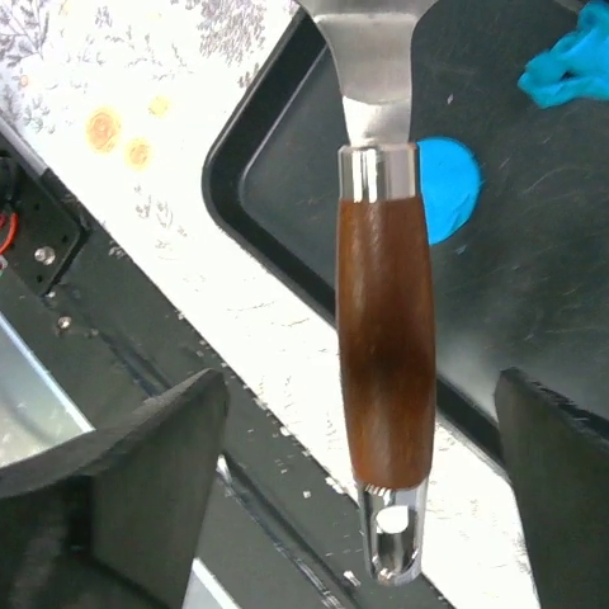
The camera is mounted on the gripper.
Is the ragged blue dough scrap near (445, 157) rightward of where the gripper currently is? yep
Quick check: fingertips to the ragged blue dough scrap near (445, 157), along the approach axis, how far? The gripper's remaining advance to be level with the ragged blue dough scrap near (445, 157) is 19.4 centimetres.
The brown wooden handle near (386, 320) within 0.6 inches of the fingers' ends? nope
